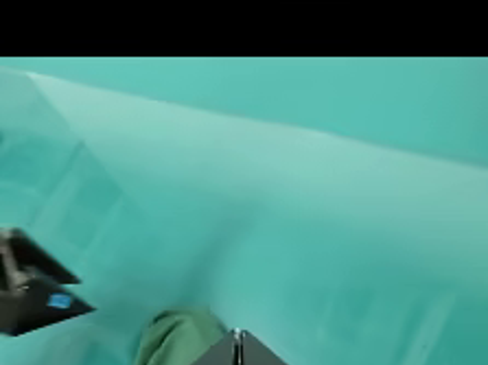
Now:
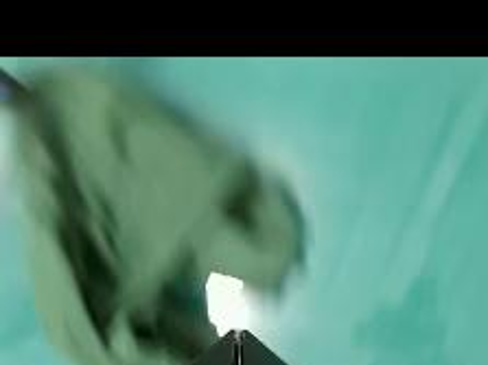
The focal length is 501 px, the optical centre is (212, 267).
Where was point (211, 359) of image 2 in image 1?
on the gripper
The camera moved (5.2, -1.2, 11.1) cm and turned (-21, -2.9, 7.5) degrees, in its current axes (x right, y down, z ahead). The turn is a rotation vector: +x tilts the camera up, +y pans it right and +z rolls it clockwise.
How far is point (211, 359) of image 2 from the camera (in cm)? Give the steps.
Match in image 1: it moves with the camera, so can't triangulate
Estimated depth ≈ 14.0 cm
